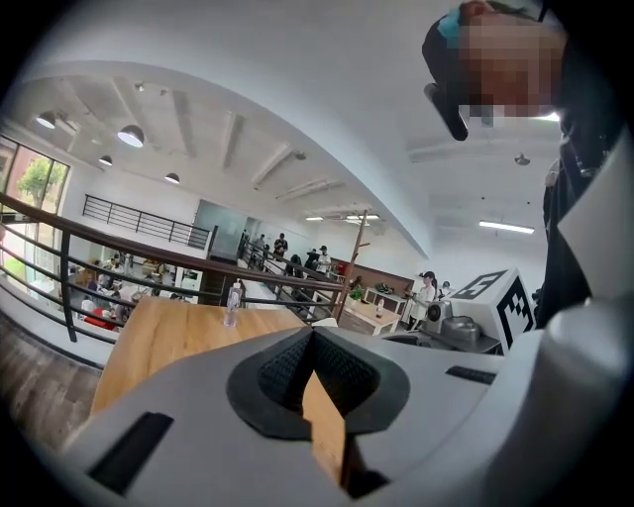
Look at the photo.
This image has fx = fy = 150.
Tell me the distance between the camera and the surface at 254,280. The depth is 102 centimetres.
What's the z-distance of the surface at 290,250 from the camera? It's roughly 586 centimetres from the lens.
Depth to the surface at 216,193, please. It's about 477 centimetres away.
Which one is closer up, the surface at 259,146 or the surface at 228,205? The surface at 259,146 is nearer the lens.
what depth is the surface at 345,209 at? Somewhere near 483 centimetres.
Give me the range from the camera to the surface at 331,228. I'd say 631 centimetres.
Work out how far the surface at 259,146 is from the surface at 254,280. Looks like 398 centimetres.
